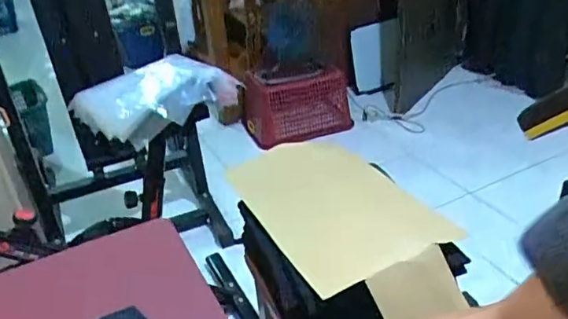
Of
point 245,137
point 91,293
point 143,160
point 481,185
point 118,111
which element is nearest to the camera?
point 91,293

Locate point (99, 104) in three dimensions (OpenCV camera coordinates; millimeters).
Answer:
(-431, -129, 1226)

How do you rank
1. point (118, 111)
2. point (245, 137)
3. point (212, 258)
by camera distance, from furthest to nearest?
1. point (245, 137)
2. point (212, 258)
3. point (118, 111)

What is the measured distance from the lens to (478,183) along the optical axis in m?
2.523

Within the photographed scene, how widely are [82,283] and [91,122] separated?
0.589 meters

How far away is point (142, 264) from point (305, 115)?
6.639 ft

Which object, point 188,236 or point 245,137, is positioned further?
point 245,137

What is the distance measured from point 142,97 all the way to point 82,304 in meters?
0.582

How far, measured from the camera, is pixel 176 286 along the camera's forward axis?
88.5cm

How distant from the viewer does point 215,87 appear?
1.334 meters

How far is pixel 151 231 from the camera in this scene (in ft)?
2.625

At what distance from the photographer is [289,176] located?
1388 millimetres

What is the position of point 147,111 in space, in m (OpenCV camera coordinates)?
(-0.319, -0.111, 1.228)

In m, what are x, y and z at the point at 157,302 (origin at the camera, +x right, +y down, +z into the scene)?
(-0.216, 0.245, 0.900)

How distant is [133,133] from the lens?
128.4 cm

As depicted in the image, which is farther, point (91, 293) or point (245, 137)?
point (245, 137)

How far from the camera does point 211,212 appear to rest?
2066 mm

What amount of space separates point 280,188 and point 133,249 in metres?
0.733

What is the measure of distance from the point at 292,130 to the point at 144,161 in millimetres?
1025

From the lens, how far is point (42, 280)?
2.731 feet

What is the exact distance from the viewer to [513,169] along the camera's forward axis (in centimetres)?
252.3

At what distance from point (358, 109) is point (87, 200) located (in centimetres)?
142.0

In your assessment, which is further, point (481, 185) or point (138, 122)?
point (481, 185)
